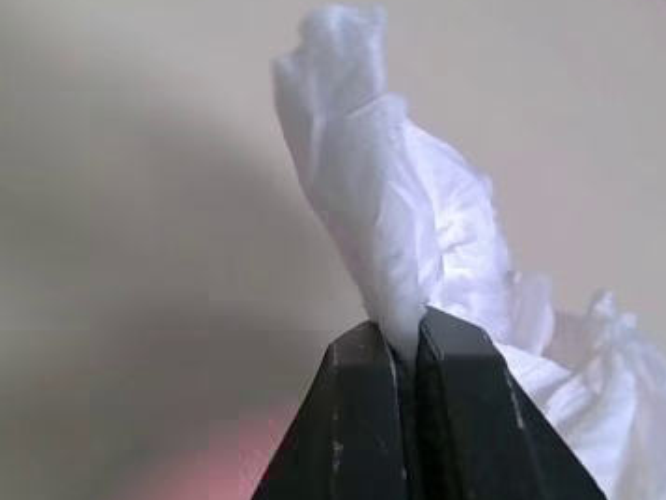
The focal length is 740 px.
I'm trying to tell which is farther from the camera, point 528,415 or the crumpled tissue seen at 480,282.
The crumpled tissue seen at 480,282 lies farther out.
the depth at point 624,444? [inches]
Maybe 4.7 in.
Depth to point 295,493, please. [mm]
It's roughly 63 mm from the lens.
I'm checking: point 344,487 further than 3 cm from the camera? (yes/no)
Yes
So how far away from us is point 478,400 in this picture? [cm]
The depth is 7.0 cm.
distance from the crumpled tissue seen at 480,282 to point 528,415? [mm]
It comes to 59 mm.
